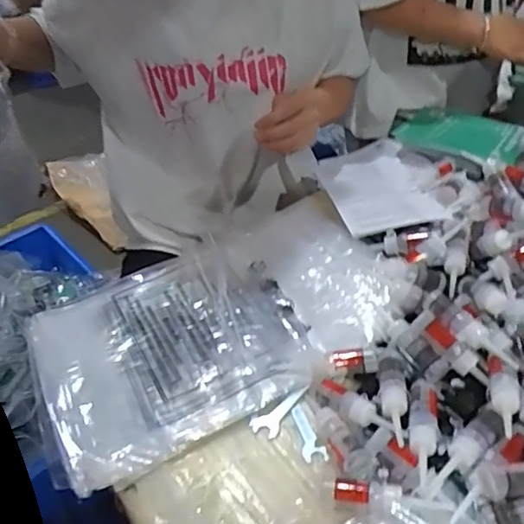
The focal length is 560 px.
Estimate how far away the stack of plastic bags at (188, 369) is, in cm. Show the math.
Edges: (44, 440), (304, 330)
True size ≈ 32.6 cm
Apparent size = sqrt((304 - 44)^2 + (440 - 330)^2) = 282 px
Depth = focal length * true size / apparent size = 560 * 32.6 / 282 = 64.7 cm
